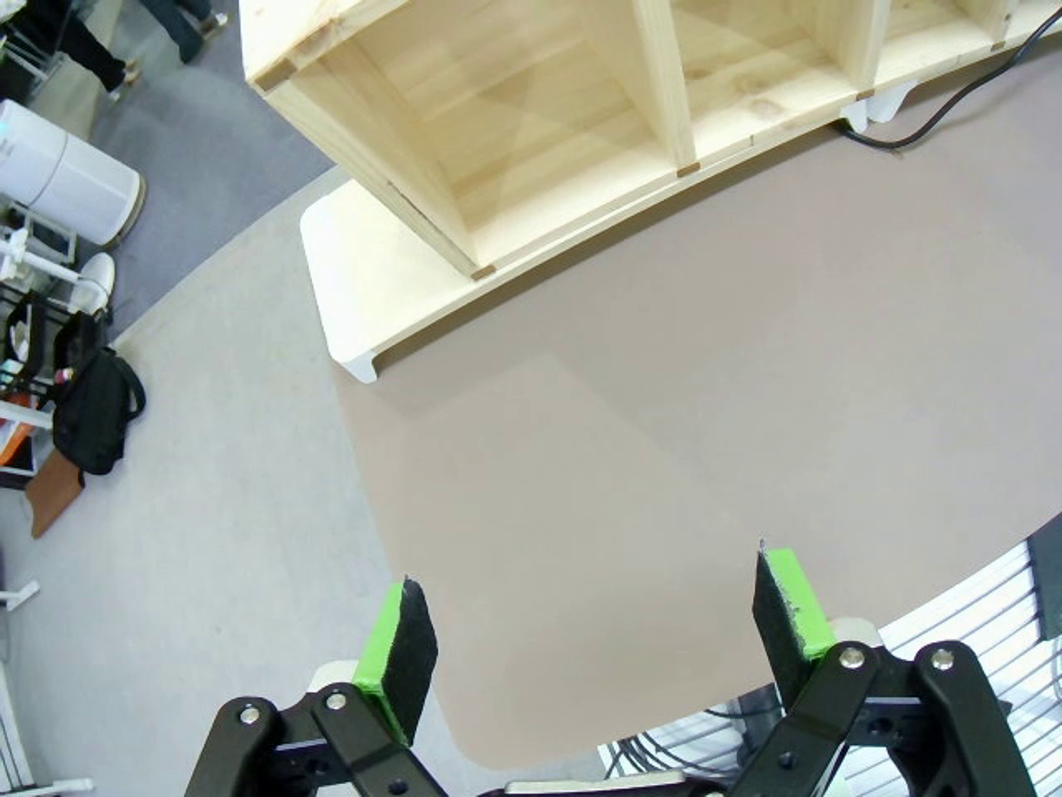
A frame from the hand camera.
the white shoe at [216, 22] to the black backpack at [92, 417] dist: 75 inches
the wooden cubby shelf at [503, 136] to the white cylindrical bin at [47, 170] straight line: 85 inches
